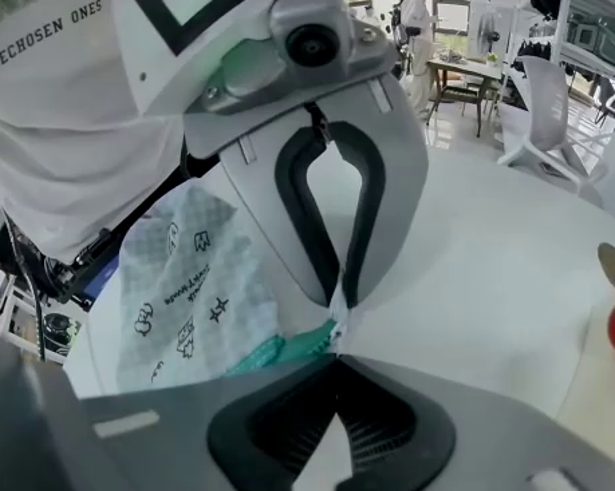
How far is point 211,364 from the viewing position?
10.2 cm

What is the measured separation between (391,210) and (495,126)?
2438 mm

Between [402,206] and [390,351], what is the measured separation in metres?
0.079

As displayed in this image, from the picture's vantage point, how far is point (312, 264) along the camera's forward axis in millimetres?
111

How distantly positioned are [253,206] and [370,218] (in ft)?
0.208

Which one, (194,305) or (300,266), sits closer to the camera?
(300,266)

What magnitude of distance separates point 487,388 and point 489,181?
190 mm

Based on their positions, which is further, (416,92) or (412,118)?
(416,92)

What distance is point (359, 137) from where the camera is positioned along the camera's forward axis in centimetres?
9.7

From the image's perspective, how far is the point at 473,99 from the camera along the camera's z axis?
127.9cm

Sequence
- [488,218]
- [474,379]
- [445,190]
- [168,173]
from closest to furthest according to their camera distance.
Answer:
[474,379]
[488,218]
[445,190]
[168,173]

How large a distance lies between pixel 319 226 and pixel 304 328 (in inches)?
2.40

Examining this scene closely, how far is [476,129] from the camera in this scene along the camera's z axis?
1.344 metres

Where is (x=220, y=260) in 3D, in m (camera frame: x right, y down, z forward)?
(-0.065, 0.010, 0.147)

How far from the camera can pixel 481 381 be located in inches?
2.68

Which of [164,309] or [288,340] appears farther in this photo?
[164,309]

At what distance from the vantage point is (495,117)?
137.1cm

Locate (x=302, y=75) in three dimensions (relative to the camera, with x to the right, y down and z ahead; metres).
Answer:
(-0.005, -0.084, 0.084)

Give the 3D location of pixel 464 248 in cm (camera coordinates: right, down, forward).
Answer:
(11.1, 0.1, 11.7)

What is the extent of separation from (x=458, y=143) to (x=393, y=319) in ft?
6.073

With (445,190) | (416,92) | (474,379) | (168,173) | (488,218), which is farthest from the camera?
(416,92)

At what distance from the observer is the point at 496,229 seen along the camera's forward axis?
11.8cm

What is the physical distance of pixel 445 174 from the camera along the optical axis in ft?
0.552
